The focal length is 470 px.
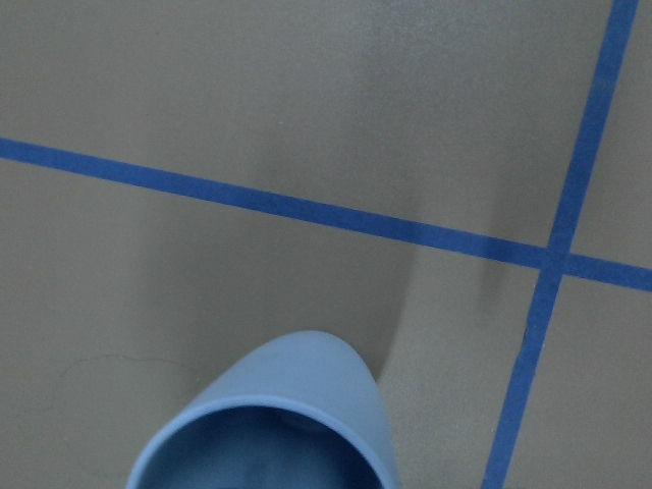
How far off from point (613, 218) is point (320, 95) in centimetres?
14.2

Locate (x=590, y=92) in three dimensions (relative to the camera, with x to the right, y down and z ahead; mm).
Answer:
(114, -65, 202)

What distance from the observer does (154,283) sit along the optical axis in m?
0.23

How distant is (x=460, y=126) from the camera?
210mm

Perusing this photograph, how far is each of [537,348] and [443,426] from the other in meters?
0.06

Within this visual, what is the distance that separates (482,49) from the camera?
0.671 feet

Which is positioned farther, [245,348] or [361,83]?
[245,348]

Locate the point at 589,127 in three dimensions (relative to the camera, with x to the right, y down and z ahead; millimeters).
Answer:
(114, -50, 204)

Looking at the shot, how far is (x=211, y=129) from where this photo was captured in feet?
0.73

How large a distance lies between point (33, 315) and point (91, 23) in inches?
5.87

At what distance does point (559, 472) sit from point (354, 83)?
0.682 ft

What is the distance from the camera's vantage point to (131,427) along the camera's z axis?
9.69 inches

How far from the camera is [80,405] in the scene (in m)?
0.25

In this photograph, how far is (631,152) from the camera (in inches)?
8.00

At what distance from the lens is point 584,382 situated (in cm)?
21.8

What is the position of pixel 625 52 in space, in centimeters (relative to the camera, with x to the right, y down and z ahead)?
(12.7, -8.1, 19.9)

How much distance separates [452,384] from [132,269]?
0.17m

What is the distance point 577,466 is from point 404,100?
0.19m

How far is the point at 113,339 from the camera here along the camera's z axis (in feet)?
0.79

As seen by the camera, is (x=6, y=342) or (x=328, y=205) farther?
(x=6, y=342)
